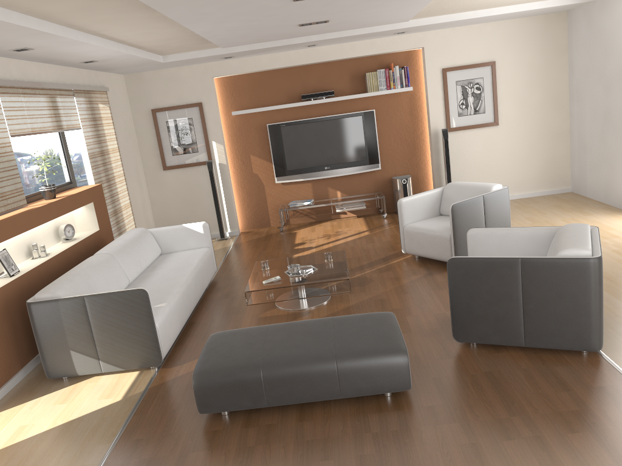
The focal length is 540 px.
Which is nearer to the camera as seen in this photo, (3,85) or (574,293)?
(574,293)

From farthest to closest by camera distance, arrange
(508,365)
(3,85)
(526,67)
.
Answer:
(526,67) → (3,85) → (508,365)

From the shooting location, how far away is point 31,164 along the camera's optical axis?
212 inches

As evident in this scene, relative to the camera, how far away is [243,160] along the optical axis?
26.6ft

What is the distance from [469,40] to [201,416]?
6309mm

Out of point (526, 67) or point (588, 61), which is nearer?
point (588, 61)

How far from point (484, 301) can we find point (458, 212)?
1777 millimetres

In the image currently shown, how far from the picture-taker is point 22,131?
4806 mm

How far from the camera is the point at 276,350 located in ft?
10.7

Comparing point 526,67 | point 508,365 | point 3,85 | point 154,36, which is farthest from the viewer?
point 526,67

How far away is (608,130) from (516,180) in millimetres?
1478

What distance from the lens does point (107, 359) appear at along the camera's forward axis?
12.9ft

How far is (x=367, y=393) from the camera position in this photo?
3.15 m

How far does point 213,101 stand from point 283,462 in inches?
233

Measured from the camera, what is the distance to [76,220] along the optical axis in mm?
5924

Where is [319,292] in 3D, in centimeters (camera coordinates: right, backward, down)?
(7, -464, 52)

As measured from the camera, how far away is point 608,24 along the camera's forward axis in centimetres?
639

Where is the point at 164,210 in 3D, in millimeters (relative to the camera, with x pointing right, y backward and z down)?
(-2186, -8061, -332)

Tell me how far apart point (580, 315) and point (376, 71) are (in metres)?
5.37

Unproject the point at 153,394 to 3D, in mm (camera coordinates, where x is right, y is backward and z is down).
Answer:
(-1065, -3654, 1098)

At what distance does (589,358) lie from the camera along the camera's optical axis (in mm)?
3353

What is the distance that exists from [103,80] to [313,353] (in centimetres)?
526

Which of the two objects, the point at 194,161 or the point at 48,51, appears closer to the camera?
the point at 48,51
